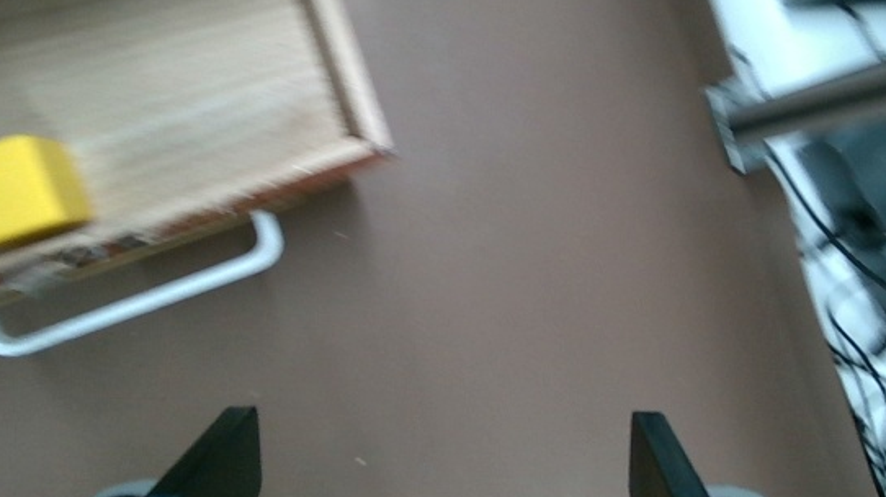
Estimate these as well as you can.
### Along the approach direction, how far must the gripper still advance to reach the block?
a: 12.2in b: 6.7in
b

### Along the approach direction, how far must the gripper still advance to reach the drawer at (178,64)?
a: 9.6in b: 19.5in c: 4.7in
a

### Which side of the fingers is the block on, and how far over?
a: 9.1in to the left b: 9.1in to the right
a

### Determine whether the drawer is positioned to the right of the gripper in the frame.
a: No b: Yes
a

### Find how much the block is above or below the end effector axis, per the wrist camera.
a: 1.7in down b: 1.7in up
b

### Please report the up or down distance, in the wrist camera image, between the gripper's pointing line and the drawer.
a: 4.5in up b: 4.5in down
a

